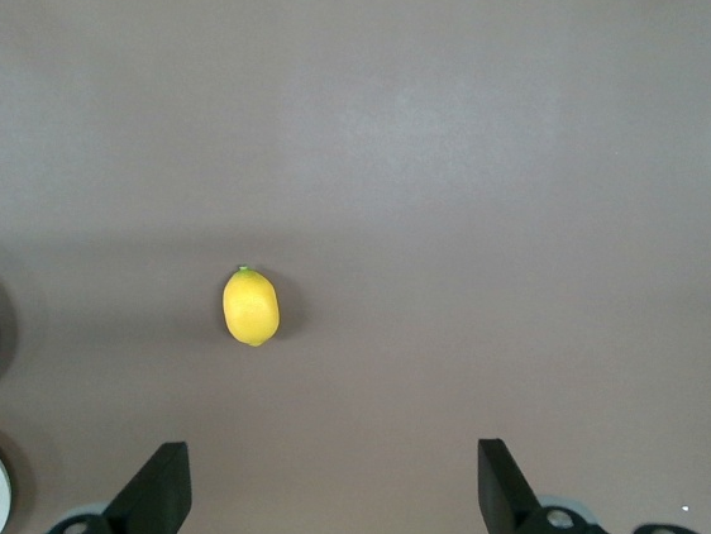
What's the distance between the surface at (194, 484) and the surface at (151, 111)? As the crow flies, the surface at (194, 484) to the surface at (151, 111) is 46.9 cm.
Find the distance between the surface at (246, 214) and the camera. Measured from the camera, the surface at (246, 214) is 58.5 cm away.
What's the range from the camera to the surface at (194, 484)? The surface at (194, 484) lies at roughly 64.2 cm from the camera.
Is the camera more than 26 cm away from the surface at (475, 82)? yes
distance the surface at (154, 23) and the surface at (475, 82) The distance from the surface at (154, 23) to the surface at (475, 82) is 36.7 cm.
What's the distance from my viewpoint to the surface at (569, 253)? In this image, the depth of the surface at (569, 253) is roughly 60.9 cm.
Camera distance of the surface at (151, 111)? In this image, the depth of the surface at (151, 111) is roughly 56.1 cm.
